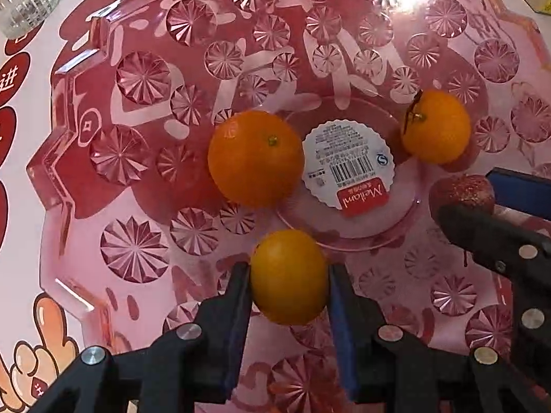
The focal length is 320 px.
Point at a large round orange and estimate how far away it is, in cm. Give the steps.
Position in the image: (255, 152)
Edges: (229, 118), (282, 198)
Apparent span = sqrt((282 - 229)^2 + (198 - 118)^2) = 96 px
Physical span ≈ 4.3 cm
Depth = focal length * physical span / apparent span = 320 * 4.3 / 96 = 14.3 cm
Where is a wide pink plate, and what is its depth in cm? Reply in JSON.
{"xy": [310, 28], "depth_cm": 18.7}
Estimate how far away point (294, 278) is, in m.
0.11
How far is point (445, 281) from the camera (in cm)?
13.7
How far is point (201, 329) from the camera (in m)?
0.08
